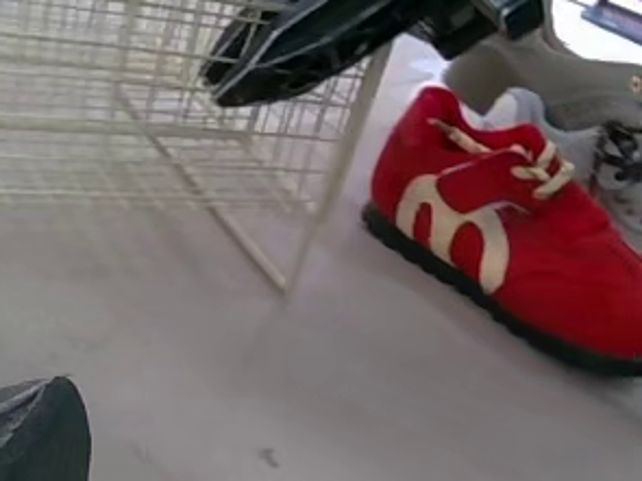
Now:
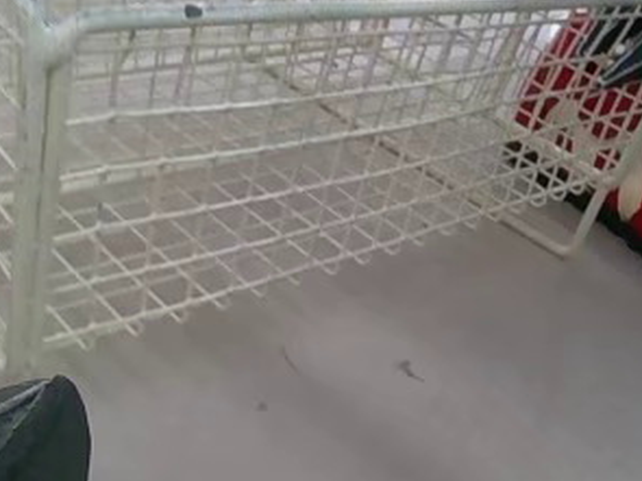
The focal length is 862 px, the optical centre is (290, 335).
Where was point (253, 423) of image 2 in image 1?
out of view
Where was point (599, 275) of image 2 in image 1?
[464, 349]
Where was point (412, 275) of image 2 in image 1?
[279, 357]
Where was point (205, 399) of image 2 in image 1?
out of view
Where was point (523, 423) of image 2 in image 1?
out of view
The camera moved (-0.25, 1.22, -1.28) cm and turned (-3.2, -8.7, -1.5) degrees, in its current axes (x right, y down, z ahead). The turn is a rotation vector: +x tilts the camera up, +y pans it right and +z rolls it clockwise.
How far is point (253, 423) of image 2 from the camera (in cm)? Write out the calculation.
Match in image 1: out of view, so can't triangulate
Depth ≈ 22.0 cm
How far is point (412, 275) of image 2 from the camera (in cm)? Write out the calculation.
Match in image 1: (279, 357)
Lens distortion: small
Corrected for the turn = (279, 357) rotated by (3.2, 8.7, 1.5) degrees = (411, 310)
Disparity in y = 310 − 275 = 35 px
Pixels from centre = 310 − 335 = -25 px
Depth = (focal length × move down − pixels from centre × move ahead) ÷ disparity = (862 × 1.22 − (-25) × (-1.28)) ÷ 35 = (1051.64 − 32) ÷ 35 = 1019.64 ÷ 35 = 29.1 cm
